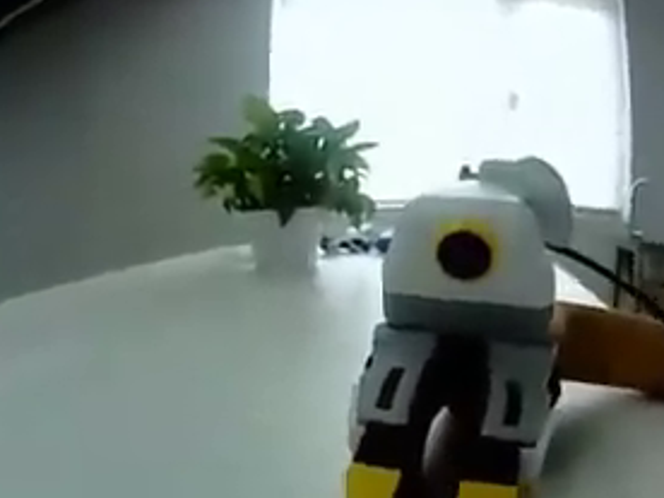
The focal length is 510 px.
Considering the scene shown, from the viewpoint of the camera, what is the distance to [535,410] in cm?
18.0

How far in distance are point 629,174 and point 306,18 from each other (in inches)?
69.42

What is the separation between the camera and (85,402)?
1.090 feet

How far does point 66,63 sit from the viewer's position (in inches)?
111.41

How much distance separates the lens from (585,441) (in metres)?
0.244

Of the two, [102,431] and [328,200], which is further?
[328,200]

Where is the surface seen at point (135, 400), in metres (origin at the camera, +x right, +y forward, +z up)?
(-0.141, 0.332, -0.100)

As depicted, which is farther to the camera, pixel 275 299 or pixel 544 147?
pixel 544 147

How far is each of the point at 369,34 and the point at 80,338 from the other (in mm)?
2311

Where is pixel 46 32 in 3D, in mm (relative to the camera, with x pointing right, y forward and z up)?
(-1896, 2875, 1602)

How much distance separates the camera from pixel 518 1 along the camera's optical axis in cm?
224.7

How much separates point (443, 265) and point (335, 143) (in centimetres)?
86.4

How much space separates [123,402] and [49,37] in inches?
137.13

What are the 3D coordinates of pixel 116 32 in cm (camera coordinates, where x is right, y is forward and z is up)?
(-128.6, 273.5, 139.3)

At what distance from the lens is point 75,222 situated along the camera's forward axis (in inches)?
112.19

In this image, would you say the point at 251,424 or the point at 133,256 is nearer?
the point at 251,424

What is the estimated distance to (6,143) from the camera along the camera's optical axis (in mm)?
2974

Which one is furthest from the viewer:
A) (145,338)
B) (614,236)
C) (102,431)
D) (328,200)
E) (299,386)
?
(614,236)

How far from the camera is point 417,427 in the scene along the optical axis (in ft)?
0.617

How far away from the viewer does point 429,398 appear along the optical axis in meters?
0.204

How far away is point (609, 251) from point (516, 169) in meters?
2.234

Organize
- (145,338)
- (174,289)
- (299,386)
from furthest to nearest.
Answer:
(174,289), (145,338), (299,386)

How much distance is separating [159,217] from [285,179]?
189.4 centimetres
